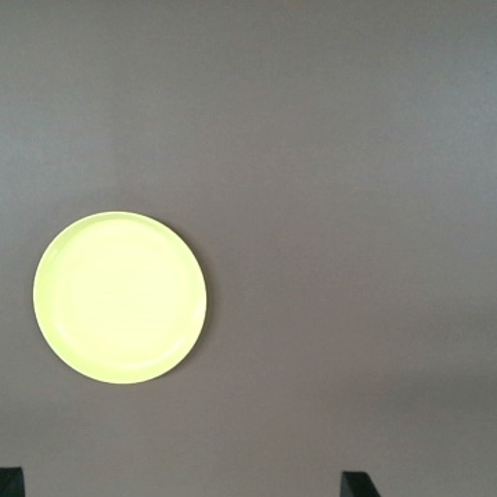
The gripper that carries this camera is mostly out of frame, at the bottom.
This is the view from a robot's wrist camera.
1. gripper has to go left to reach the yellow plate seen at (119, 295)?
Yes.
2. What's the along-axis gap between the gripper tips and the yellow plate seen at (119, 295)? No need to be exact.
41 centimeters.
